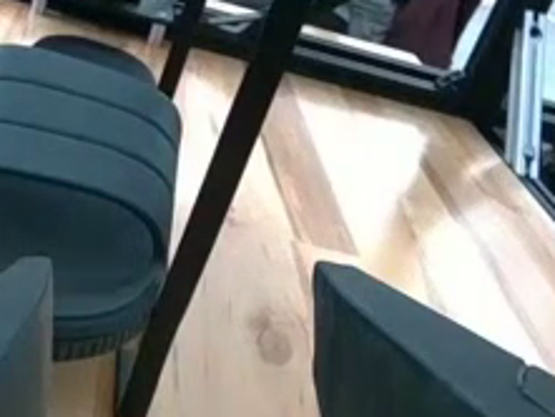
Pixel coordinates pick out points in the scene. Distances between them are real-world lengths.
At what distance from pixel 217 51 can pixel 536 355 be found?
409 mm

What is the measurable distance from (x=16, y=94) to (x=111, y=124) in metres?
0.037

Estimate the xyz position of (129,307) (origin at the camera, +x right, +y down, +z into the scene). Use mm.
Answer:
(-50, 33, 270)

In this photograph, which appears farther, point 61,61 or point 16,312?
point 61,61

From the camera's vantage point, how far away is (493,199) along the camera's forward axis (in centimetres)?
67.2

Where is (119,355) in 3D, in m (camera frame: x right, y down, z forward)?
(-0.068, 0.062, 0.344)

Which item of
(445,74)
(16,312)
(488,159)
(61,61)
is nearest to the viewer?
(16,312)

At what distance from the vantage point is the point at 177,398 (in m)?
0.345

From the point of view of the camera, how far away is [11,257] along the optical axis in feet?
0.866

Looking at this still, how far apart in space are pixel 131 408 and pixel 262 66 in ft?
0.486

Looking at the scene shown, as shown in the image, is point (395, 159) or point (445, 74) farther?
point (445, 74)

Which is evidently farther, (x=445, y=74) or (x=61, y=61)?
(x=445, y=74)

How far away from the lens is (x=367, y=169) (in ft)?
2.088

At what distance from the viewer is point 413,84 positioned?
824 mm

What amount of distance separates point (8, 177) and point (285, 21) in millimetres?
105

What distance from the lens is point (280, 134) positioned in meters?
0.639

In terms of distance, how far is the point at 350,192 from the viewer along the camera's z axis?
59.2 cm

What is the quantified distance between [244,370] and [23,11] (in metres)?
0.446

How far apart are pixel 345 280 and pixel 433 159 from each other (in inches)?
24.42

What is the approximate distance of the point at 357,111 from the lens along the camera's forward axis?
74.9 cm

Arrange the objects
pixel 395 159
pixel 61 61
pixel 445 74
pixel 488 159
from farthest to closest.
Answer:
pixel 445 74 → pixel 488 159 → pixel 395 159 → pixel 61 61

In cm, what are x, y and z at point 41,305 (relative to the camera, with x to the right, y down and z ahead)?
(-2.6, 1.1, 8.9)

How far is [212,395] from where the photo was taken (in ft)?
1.165
